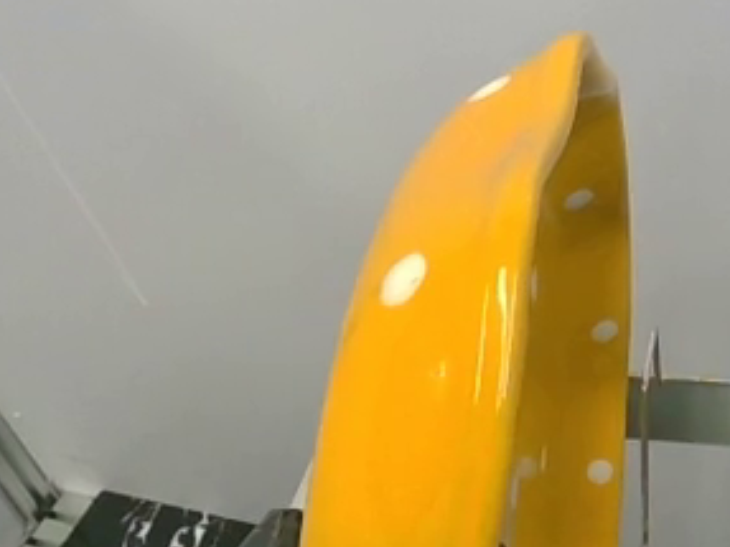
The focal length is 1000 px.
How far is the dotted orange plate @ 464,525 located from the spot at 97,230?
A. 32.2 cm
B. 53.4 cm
B. 53.4 cm
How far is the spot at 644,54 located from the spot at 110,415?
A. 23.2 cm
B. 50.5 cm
B. 50.5 cm
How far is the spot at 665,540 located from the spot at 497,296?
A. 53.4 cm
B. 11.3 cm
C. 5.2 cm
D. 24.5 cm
A. 53.4 cm
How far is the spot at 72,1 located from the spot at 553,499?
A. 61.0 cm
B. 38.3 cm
B. 38.3 cm
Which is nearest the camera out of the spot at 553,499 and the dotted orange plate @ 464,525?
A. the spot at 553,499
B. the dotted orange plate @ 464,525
B. the dotted orange plate @ 464,525
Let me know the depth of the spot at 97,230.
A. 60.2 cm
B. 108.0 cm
A. 60.2 cm
